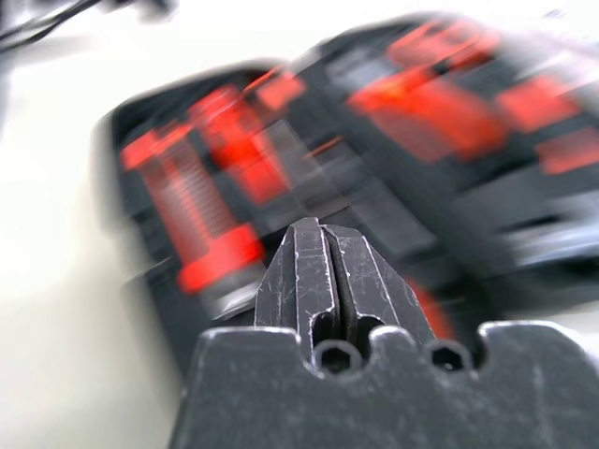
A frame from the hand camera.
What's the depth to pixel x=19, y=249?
210mm

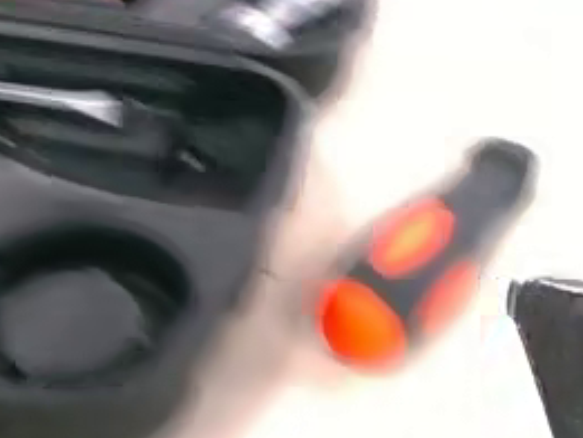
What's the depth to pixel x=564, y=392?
98mm

